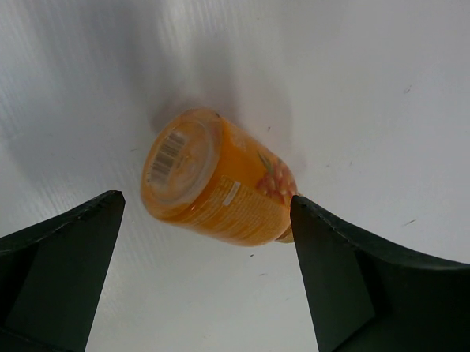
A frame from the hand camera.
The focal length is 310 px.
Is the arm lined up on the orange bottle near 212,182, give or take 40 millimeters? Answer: yes
